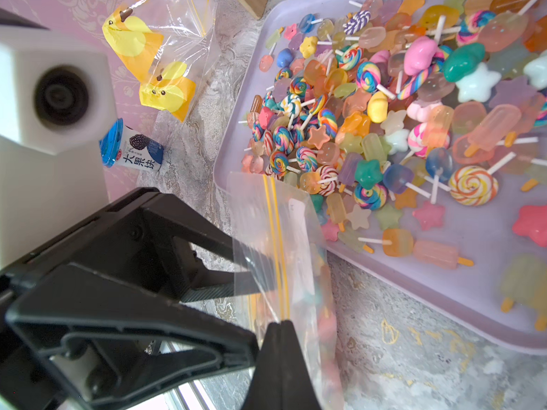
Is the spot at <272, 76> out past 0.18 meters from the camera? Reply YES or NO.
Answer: YES
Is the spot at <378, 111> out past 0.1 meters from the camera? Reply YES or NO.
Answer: YES
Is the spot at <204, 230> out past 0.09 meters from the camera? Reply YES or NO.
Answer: YES
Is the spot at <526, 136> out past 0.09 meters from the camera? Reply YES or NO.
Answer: YES
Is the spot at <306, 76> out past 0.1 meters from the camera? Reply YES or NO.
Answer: YES
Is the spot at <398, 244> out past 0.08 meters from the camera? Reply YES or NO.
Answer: YES
